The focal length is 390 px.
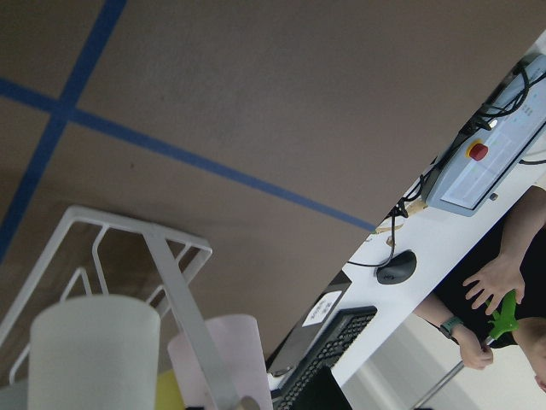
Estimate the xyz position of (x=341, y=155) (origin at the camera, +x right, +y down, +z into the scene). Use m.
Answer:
(0.068, -0.049, 0.397)

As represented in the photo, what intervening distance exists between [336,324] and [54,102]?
2.602 ft

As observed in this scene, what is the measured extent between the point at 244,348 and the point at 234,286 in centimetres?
14.8

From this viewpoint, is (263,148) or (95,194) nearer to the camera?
(95,194)

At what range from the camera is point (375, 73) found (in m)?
0.351

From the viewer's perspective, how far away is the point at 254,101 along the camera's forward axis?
30.5 cm

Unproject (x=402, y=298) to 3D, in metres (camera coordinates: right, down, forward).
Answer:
(0.340, 0.251, 1.046)

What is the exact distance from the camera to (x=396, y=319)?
3.699 ft

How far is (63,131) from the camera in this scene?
0.248 metres

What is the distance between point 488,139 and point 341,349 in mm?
611

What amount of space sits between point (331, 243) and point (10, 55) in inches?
14.85

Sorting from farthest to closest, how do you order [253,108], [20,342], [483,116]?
[483,116]
[20,342]
[253,108]

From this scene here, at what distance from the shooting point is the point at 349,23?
0.997ft

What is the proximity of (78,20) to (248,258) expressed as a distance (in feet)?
0.908

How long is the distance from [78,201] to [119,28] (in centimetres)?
12.4

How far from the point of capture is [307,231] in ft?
1.478

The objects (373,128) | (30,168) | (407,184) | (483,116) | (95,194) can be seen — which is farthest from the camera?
(483,116)

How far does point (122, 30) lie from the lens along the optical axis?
22.9 centimetres

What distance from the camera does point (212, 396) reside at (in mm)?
226

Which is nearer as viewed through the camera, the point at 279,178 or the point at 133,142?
the point at 133,142

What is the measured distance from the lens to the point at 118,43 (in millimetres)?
232

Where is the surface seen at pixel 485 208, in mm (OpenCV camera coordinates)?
(508, 12, 949)

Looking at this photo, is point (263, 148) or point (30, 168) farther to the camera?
point (263, 148)
